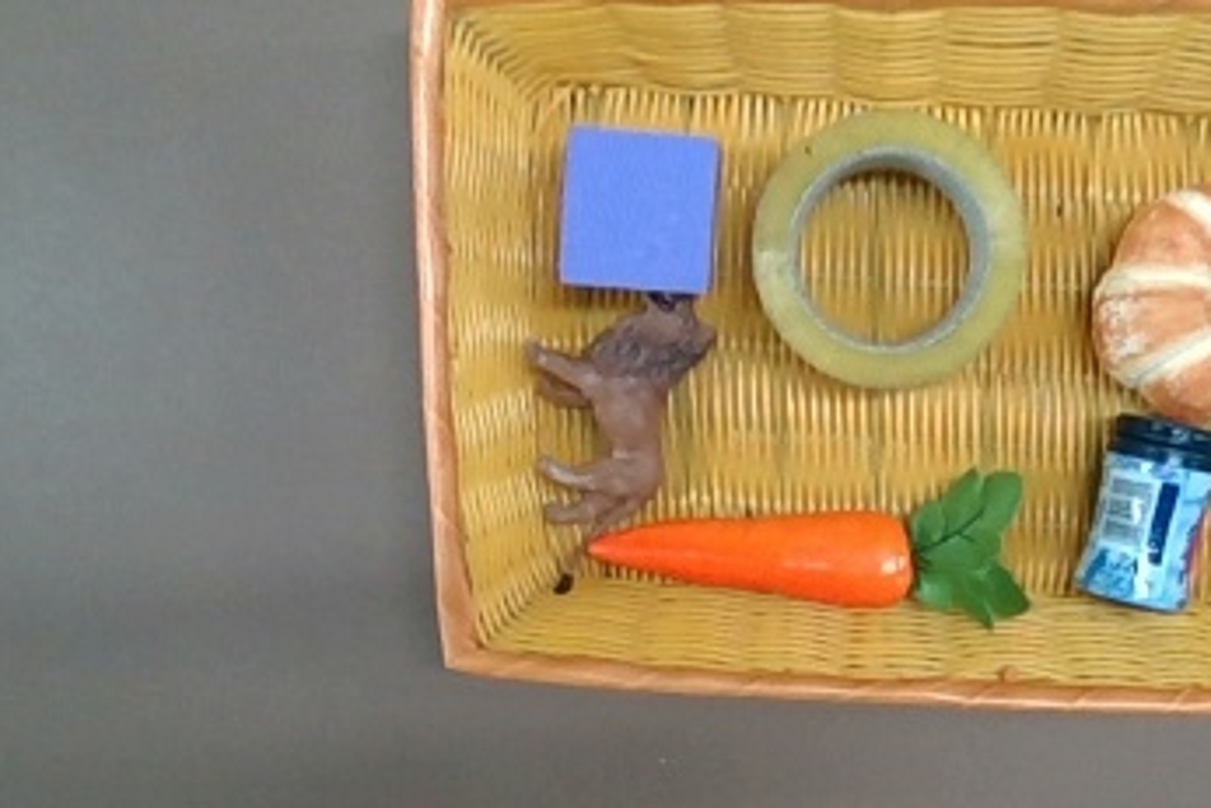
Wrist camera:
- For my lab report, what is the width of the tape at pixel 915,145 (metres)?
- about 0.11 m
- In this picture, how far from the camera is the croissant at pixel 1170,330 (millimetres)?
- about 549 mm
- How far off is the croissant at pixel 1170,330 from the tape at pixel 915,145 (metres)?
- about 0.13 m
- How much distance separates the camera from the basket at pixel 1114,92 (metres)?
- about 0.57 m
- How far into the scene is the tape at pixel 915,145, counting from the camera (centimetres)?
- about 55 cm
